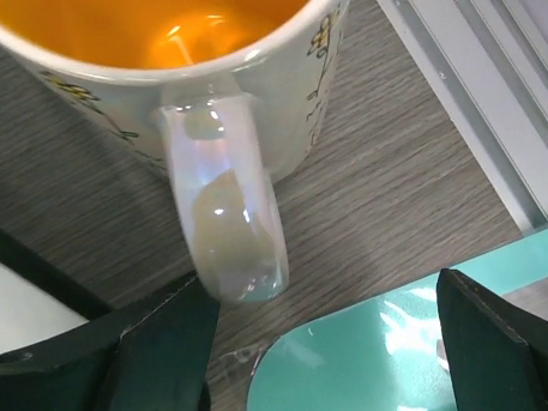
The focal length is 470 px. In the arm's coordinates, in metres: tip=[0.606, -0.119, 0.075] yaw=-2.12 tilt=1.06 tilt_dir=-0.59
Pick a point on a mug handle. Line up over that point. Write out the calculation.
Mug handle: at (230, 227)
Where the gripper would land: (317, 289)
Error right in the picture ~ -0.024 m
Error up in the picture ~ 0.009 m
Picture right, in the arm's axes = (cos(yaw), sin(yaw)) = (cos(-2.12), sin(-2.12)) = (-0.522, -0.853)
Picture up, in the arm's axes = (-sin(yaw), cos(yaw)) = (0.853, -0.522)
Move = error right * picture right + error up * picture up = -0.024 * (-0.522, -0.853) + 0.009 * (0.853, -0.522) = (0.020, 0.016) m
Target = tip + move = (0.606, -0.119) + (0.020, 0.016) = (0.626, -0.103) m
Length of the move = sqrt(0.020**2 + 0.016**2) = 0.026 m
Already lined up (within 0.02 m)? 0.026 >= 0.02, so no
